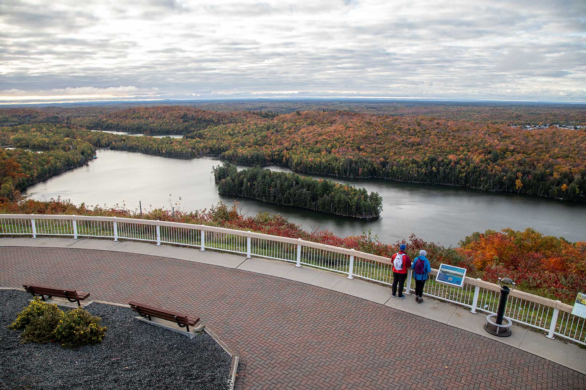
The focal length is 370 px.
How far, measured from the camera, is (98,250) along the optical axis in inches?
484

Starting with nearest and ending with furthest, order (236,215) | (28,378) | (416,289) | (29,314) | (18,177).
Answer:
(28,378), (29,314), (416,289), (236,215), (18,177)

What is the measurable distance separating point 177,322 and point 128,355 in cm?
104

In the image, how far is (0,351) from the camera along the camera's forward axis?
673 cm

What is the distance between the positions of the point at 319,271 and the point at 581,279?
8.39m

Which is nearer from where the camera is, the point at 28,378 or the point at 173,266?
the point at 28,378

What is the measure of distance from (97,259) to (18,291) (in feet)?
8.19

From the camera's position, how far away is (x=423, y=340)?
295 inches

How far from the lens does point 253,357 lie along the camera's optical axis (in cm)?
691

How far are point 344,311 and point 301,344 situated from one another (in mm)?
1643

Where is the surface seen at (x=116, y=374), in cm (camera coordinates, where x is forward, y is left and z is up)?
(623, 295, -300)

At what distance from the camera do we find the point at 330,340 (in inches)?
295

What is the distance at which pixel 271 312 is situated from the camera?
28.0 ft

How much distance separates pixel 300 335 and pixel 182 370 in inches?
94.9

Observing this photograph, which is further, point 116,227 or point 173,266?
point 116,227

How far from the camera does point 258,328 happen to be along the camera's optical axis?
7867mm

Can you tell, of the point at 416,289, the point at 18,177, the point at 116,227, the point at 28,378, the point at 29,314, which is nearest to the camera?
the point at 28,378

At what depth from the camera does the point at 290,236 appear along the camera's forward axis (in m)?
15.0

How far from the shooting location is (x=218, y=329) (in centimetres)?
779

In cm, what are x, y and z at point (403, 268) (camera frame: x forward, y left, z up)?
(880, -261, -174)

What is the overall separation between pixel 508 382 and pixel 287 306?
4.57 meters

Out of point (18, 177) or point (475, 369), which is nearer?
point (475, 369)

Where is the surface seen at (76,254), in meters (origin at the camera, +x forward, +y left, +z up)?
(11.88, 6.91, -1.91)
